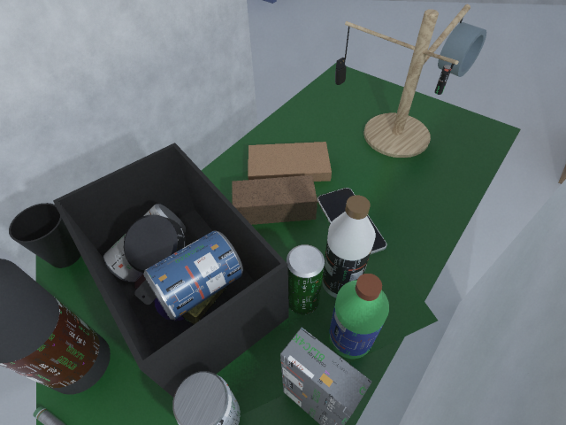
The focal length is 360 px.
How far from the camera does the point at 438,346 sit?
4.379 feet

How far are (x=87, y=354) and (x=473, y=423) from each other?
0.578m

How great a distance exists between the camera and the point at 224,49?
1164 millimetres

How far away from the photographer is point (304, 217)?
70.0 centimetres

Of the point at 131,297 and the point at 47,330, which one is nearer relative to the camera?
the point at 47,330

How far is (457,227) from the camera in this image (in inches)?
27.22

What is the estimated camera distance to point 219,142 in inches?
54.13

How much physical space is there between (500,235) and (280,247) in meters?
1.402

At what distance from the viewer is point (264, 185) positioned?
0.691 meters

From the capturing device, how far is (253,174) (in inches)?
29.54

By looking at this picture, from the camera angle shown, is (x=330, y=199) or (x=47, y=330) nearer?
(x=47, y=330)

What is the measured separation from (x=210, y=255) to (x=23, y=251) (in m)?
0.754

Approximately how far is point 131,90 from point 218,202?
607mm

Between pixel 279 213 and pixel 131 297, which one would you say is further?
pixel 279 213

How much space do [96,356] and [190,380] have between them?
0.182 meters

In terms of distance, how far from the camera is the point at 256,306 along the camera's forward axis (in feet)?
1.557

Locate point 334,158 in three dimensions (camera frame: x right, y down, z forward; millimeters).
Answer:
(117, -123, 817)

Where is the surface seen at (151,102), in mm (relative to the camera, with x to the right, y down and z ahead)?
(-378, -317, 1036)

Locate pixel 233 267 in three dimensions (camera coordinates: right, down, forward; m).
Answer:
(-0.064, 0.072, 0.469)

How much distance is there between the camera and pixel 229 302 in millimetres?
423

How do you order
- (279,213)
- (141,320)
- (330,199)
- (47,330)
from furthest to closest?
(330,199) → (279,213) → (141,320) → (47,330)

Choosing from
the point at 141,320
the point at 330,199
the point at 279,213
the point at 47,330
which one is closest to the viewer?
the point at 47,330

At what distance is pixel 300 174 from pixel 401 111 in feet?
0.882
